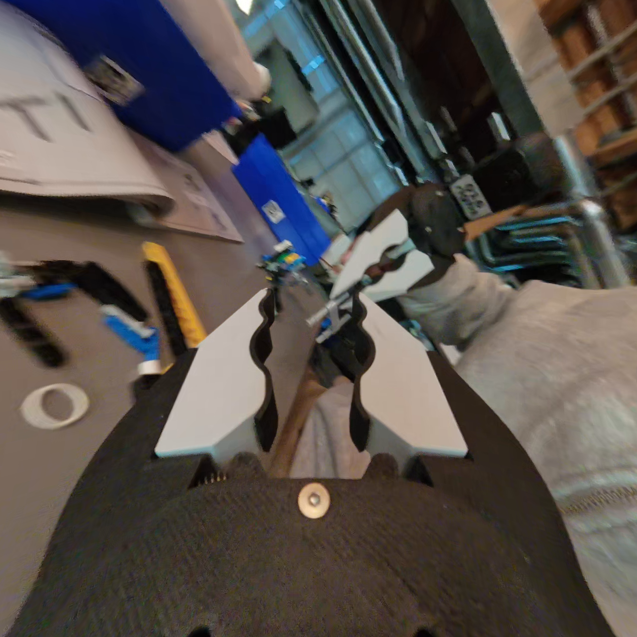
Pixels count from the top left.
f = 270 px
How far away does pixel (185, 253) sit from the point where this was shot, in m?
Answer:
0.241 meters.
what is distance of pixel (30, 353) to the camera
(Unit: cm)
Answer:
10.2 centimeters.
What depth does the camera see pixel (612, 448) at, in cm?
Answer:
17.3 centimeters.
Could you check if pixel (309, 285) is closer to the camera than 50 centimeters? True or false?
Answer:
False.
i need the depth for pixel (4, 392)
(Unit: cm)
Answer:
9.1 centimeters.
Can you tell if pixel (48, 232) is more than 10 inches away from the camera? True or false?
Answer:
False.
